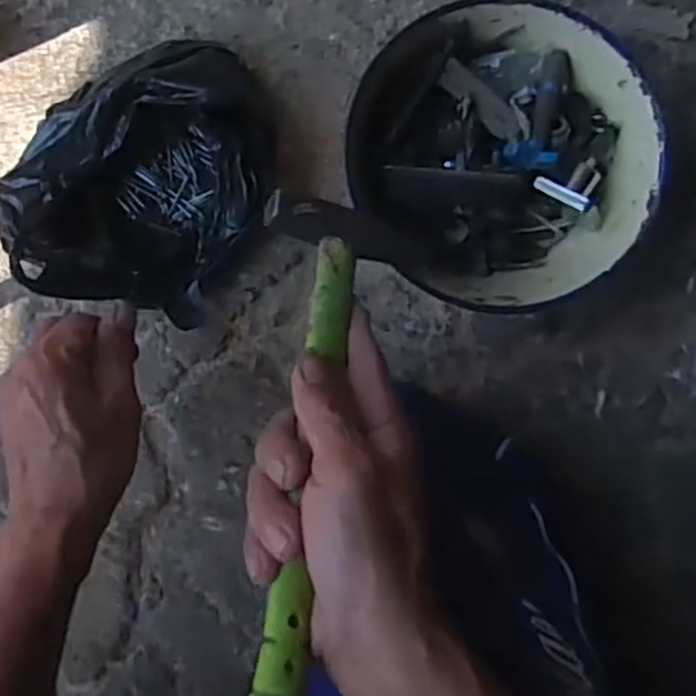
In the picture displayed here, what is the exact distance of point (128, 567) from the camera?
22.55 inches

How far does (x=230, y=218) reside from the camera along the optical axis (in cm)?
50.7

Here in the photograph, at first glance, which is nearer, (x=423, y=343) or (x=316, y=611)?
(x=316, y=611)

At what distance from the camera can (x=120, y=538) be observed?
56.7 cm

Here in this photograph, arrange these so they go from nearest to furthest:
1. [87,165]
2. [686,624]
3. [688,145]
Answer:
[87,165]
[688,145]
[686,624]

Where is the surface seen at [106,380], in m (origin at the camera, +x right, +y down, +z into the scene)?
(-0.132, 0.017, 0.414)

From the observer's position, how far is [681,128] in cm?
54.8

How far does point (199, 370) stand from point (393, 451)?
8.99 inches

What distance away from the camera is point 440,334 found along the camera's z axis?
563mm

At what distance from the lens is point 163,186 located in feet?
1.707

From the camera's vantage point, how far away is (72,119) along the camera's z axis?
1.490 ft

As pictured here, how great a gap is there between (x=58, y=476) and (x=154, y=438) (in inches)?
6.82

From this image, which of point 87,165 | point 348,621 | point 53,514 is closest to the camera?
point 348,621

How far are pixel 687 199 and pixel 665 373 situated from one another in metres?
0.121

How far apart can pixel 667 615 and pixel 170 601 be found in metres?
0.339

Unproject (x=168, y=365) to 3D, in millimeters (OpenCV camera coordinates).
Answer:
(-130, 11, 549)

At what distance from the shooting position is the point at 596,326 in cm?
57.3

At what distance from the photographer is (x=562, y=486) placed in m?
0.580

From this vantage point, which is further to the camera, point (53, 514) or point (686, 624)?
point (686, 624)

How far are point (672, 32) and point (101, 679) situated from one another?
60.6 cm

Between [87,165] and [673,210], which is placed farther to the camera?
[673,210]

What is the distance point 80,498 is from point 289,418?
11.3 cm

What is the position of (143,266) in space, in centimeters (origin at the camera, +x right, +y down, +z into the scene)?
(-14.0, -5.5, 51.2)
